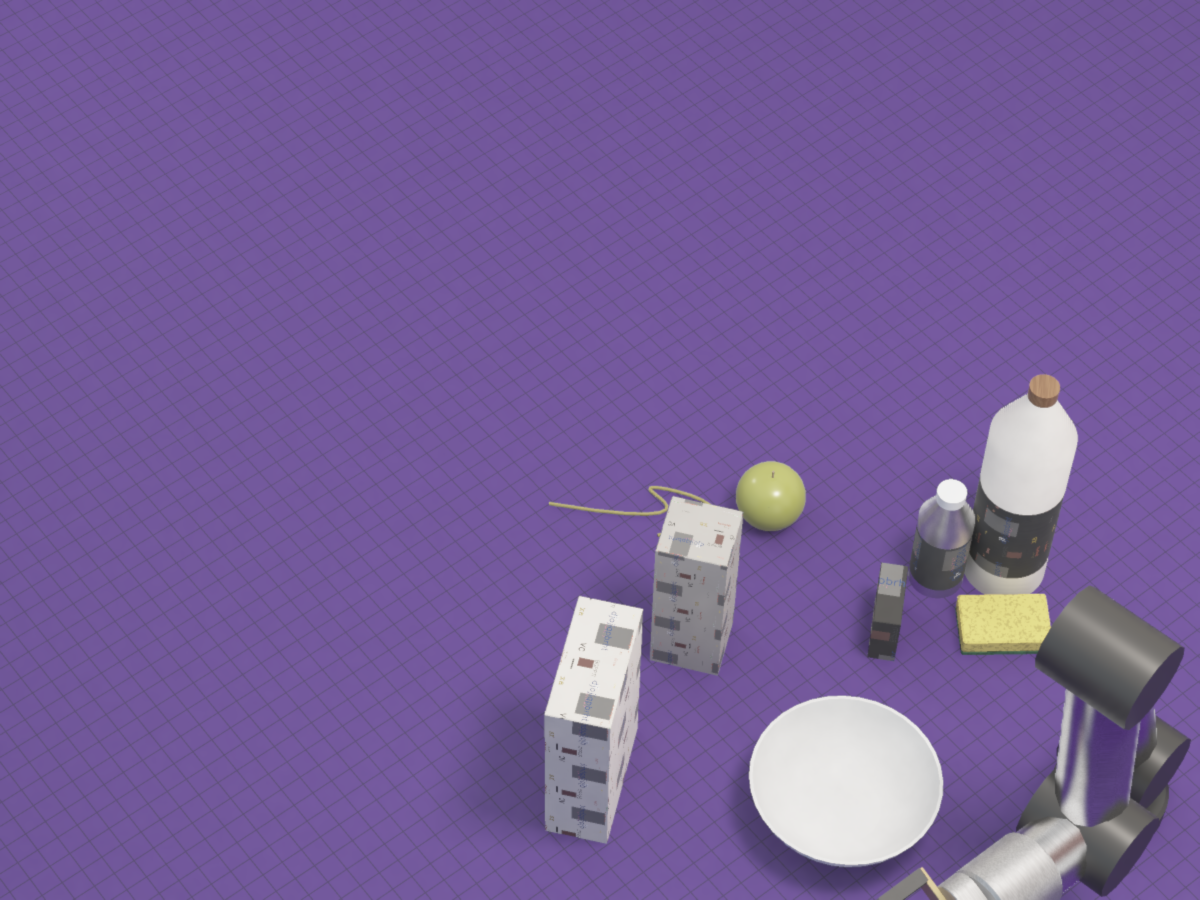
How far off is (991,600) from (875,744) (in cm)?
22.0

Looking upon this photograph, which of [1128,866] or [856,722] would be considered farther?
[856,722]

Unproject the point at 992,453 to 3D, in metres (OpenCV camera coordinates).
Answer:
(0.395, 0.004, 2.749)

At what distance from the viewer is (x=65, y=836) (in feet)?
8.934

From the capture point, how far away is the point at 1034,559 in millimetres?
2857

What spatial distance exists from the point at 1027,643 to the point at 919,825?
10.26 inches

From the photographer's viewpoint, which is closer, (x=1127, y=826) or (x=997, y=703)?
(x=1127, y=826)

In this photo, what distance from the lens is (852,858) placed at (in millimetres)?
2701

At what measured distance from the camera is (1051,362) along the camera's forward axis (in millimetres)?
3104

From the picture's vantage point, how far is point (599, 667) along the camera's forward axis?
8.492ft

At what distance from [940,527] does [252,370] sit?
806 mm

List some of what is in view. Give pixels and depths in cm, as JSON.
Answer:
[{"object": "box", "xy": [592, 719], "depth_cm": 255.4}, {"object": "bottle", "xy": [942, 542], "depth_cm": 282.7}]

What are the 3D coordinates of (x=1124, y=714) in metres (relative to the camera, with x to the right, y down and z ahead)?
(0.453, 0.228, 2.360)

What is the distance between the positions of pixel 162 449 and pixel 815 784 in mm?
817

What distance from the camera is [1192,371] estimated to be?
309.9 centimetres

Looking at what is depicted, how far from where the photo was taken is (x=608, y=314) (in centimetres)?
313.8

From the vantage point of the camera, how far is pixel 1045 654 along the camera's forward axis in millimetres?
2390

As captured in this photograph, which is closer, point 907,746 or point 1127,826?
point 1127,826
